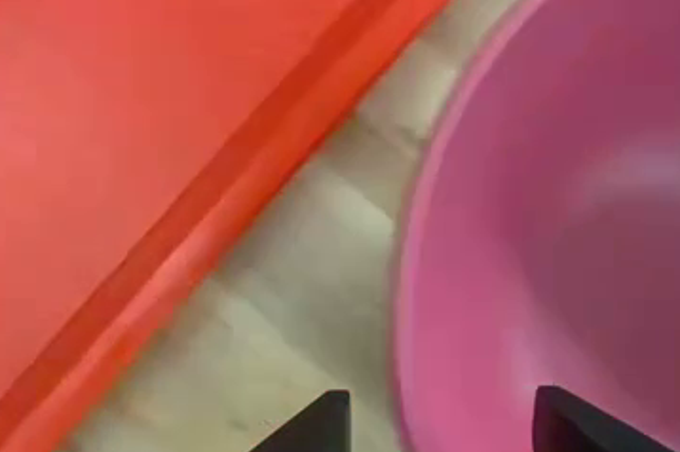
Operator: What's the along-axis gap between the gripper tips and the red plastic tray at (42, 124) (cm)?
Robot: 7.7 cm forward.
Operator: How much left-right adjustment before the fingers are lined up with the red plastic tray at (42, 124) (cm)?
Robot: From here, 10.2 cm left.
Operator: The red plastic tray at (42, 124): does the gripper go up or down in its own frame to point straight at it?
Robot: You'd move up.
